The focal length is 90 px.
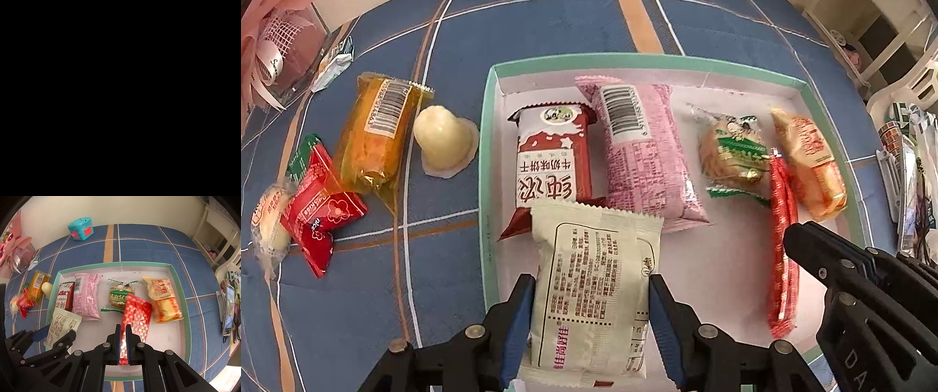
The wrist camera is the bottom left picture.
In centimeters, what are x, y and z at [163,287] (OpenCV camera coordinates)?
(8.0, -2.8, 16.5)

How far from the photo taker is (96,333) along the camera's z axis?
0.170 metres

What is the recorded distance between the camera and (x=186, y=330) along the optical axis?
15.0cm

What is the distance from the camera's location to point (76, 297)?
0.157 metres

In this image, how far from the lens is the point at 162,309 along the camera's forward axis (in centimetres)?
15.1

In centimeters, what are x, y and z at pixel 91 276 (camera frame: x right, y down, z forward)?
(-6.2, -5.1, 17.4)

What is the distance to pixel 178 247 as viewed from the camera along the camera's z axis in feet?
0.872

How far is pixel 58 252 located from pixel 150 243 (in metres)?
0.356

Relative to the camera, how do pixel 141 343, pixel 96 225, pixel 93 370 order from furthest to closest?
pixel 96 225 → pixel 141 343 → pixel 93 370

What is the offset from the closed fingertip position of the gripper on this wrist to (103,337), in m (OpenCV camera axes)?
(-0.036, 0.032, 0.037)

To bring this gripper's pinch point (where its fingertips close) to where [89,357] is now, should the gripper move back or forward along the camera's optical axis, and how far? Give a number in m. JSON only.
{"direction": "back", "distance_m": 0.065}

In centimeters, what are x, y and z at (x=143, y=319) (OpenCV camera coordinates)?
(3.8, 3.1, 15.9)

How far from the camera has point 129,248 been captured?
250 mm

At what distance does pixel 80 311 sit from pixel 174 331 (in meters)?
0.190

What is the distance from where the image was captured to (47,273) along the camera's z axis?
0.233 metres

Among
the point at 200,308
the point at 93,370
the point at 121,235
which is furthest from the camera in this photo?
the point at 121,235

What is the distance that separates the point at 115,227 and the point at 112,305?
361 mm

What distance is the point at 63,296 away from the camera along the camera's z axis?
17.3 cm

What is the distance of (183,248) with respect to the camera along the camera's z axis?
26.7 cm

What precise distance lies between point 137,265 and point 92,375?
0.703 feet

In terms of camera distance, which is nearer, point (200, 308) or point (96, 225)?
point (200, 308)

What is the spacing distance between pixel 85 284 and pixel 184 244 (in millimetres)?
421

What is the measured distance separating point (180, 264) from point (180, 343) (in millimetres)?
229

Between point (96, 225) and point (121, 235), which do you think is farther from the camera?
point (96, 225)

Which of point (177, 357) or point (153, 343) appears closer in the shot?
point (177, 357)

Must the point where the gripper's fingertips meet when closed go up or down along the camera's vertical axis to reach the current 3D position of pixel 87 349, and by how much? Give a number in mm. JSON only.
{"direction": "down", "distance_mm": 58}

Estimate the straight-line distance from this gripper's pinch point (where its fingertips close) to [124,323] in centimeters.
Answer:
1.5
